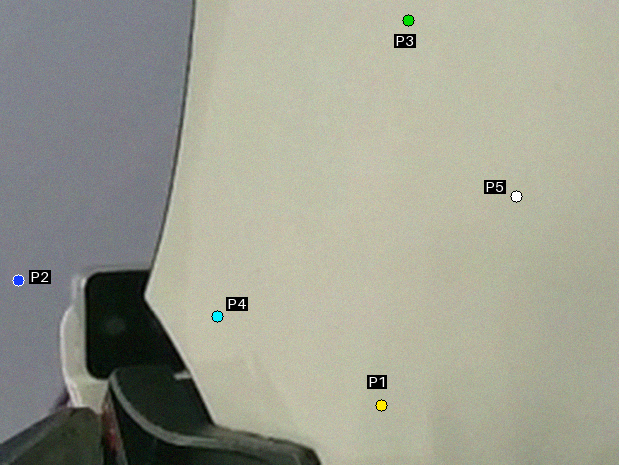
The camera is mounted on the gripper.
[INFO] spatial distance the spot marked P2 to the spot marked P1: 26.0 in.
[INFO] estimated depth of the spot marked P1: 7.2 in.
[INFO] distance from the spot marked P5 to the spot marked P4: 6.1 in.
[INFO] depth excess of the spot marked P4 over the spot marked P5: 5.6 in.
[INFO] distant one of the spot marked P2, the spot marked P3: The spot marked P2.
